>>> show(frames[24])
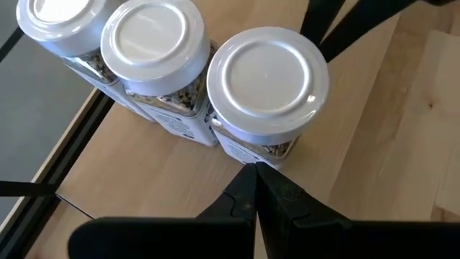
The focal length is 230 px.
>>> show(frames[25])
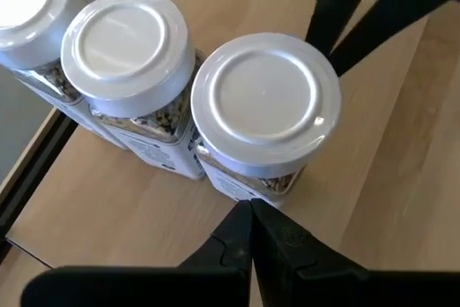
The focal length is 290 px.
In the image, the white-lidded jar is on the left.
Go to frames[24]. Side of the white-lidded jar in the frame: left.
